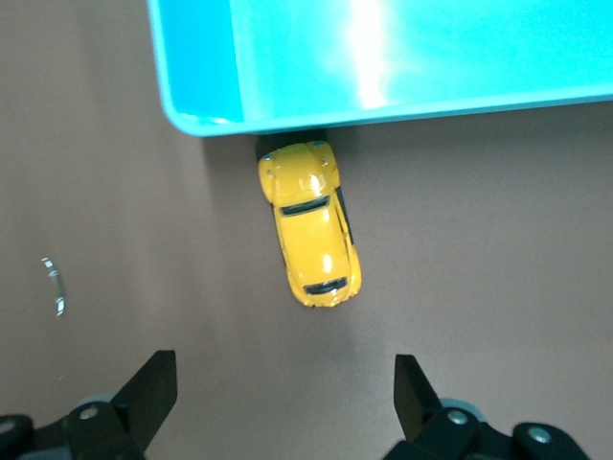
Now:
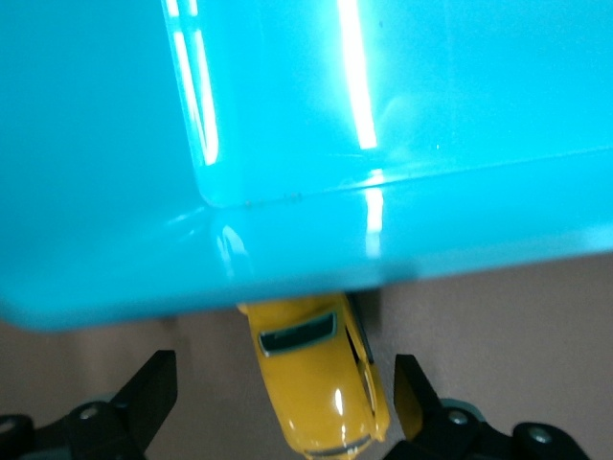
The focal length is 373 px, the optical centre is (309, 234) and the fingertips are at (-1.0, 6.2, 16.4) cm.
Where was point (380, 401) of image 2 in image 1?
[354, 257]
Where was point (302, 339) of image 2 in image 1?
[307, 208]
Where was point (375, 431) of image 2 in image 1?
[350, 280]
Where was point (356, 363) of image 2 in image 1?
[341, 232]
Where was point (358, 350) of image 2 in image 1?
[343, 224]
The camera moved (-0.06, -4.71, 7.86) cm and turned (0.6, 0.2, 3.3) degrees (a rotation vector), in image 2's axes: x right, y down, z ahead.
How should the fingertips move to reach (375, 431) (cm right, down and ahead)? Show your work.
Match in image 1: (350, 280)
Lens distortion: small
Without the rotation = (350, 280) rotated by (-0.6, -0.2, -3.3) degrees = (351, 282)
Parallax in y = 282 - 431 = -149 px
Pixels from centre = 282 - 234 = 48 px
Depth = (focal length × move down - pixels from centre × move ahead) / parallax = (373 × (-4.71) - 48 × 7.86) / (-149) = (-1756.83 - 377.28) / (-149) = -2134.11 / (-149) = 14.3 cm
Right of the camera = (x - centre x) × depth / focal length = (375 - 309) × 14.3 / 373 = 2.5 cm
Down from the camera = (y - centre y) × depth / focal length = (431 - 234) × 14.3 / 373 = 7.6 cm
From the fingertips = (right, down, depth) - fingertips = (2.5, 7.6, 14.3) - (-1.0, 6.2, 16.4) = (3.5, 1.4, -2.1) cm
Between the fingers? maybe
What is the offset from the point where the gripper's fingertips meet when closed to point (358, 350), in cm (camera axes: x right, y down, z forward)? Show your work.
Match in image 1: (343, 224)
Lens distortion: small
Without the rotation = (343, 224) rotated by (-0.6, -0.2, -3.3) degrees = (341, 226)
Parallax in y = 226 - 350 = -124 px
Pixels from centre = 226 - 234 = -8 px
Depth = (focal length × move down - pixels from centre × move ahead) / parallax = (373 × (-4.71) - (-8) × 7.86) / (-124) = (-1756.83 - (-62.88)) / (-124) = -1693.95 / (-124) = 13.7 cm
Right of the camera = (x - centre x) × depth / focal length = (358 - 309) × 13.7 / 373 = 1.8 cm
Down from the camera = (y - centre y) × depth / focal length = (350 - 234) × 13.7 / 373 = 4.3 cm
From the fingertips = (right, down, depth) - fingertips = (1.8, 4.3, 13.7) - (-1.0, 6.2, 16.4) = (2.8, -1.9, -2.7) cm
Between the fingers? no
